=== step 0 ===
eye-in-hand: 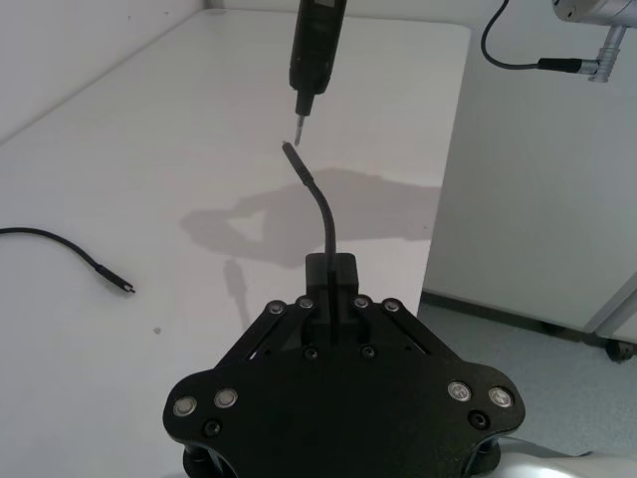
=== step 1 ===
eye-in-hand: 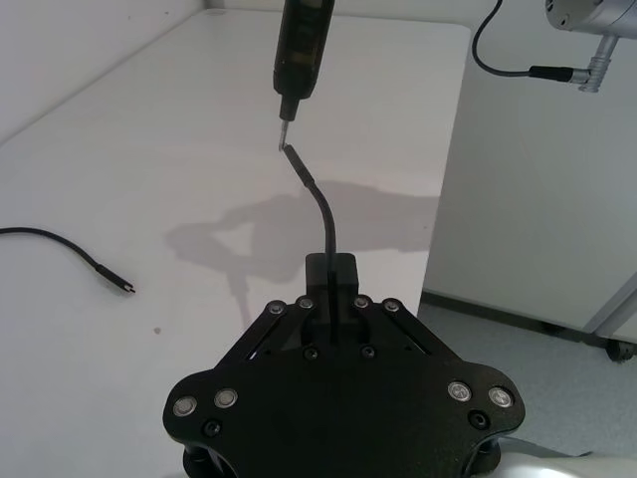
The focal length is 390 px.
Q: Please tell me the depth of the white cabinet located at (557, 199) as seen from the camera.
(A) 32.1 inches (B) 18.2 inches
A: (A)
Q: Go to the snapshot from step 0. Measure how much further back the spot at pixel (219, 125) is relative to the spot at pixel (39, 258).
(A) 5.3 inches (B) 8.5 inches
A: (A)
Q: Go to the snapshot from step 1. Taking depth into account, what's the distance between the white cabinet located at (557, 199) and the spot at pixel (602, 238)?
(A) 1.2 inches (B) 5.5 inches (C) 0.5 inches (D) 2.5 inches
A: (B)
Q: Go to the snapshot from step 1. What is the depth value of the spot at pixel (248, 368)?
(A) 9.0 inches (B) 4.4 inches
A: (B)
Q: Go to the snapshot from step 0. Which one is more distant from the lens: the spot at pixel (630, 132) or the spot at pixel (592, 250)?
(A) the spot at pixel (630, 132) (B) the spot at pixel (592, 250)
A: (B)
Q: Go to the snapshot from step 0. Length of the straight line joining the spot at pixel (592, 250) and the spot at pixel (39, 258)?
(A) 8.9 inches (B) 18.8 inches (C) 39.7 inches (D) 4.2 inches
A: (C)
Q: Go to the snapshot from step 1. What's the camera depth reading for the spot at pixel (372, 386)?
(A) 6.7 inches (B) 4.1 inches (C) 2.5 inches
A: (B)
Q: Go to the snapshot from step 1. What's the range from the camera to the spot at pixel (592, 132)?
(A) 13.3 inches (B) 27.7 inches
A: (B)
